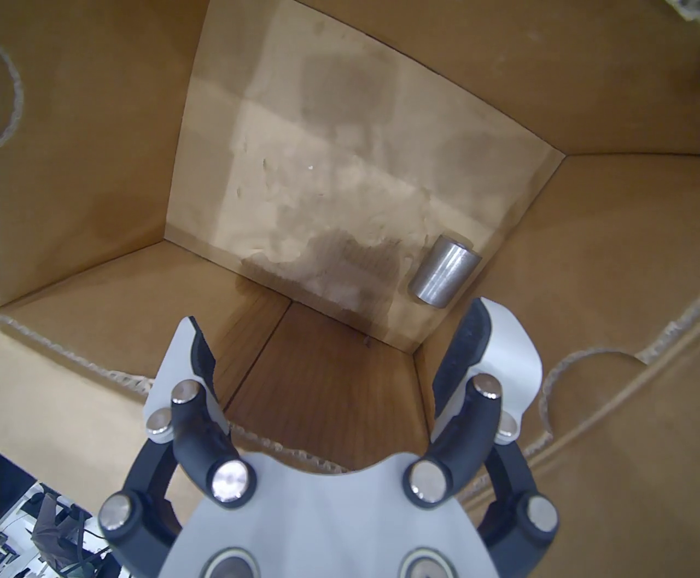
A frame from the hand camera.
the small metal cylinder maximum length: 0.063 m
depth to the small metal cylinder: 0.223 m
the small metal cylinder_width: 0.040 m
